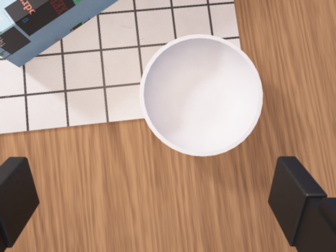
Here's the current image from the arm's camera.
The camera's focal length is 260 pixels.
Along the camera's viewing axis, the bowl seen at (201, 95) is eight inches out.
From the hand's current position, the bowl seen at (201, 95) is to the right.
